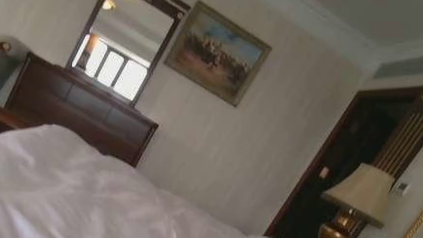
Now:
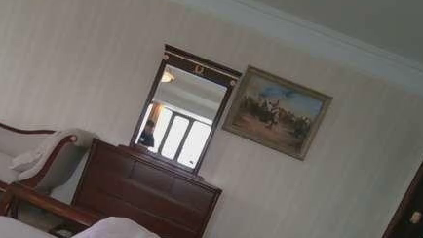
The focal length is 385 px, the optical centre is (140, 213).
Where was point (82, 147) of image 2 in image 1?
[14, 59]
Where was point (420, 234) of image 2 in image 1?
[328, 184]
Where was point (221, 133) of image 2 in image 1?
[163, 67]
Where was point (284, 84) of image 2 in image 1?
[229, 26]
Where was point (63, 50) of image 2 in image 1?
out of view
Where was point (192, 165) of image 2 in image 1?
[128, 98]
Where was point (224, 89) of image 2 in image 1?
[171, 21]
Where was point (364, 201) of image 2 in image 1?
[284, 153]
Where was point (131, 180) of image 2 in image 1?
[65, 104]
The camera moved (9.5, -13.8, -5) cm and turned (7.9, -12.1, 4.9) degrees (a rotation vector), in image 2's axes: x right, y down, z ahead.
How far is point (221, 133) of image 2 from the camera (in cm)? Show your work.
Same point in image 1: (163, 67)
Lens distortion: small
Corrected for the turn = (163, 67) rotated by (-7.9, 12.1, -4.9) degrees = (234, 117)
Disparity in y = 117 − 133 = -16 px
Pixels from centre = 117 − 213 = -96 px
Depth = (focal length × move down − pixels from centre × move ahead) ÷ disparity = (385 × (-13.8) − (-96) × (-5)) ÷ (-16) = (-5313 − 480) ÷ (-16) = -5793 ÷ (-16) = 362.1 cm
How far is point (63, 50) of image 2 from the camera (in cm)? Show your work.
Same point in image 1: out of view, so can't triangulate
Depth ≈ 364.1 cm
